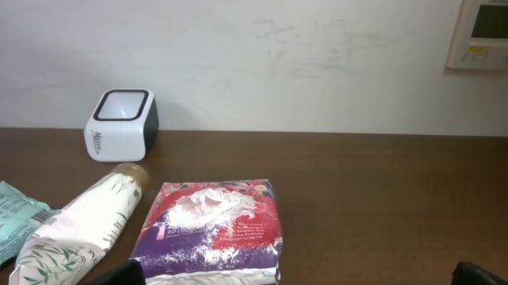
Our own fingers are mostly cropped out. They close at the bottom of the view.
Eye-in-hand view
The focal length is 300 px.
Operator: Looking down from my wrist, is the teal pouch off to my left? Reply YES or NO.
Robot: YES
Operator: In this picture, how far from the camera is the teal pouch? Answer in inches.
Robot: 12.4 inches
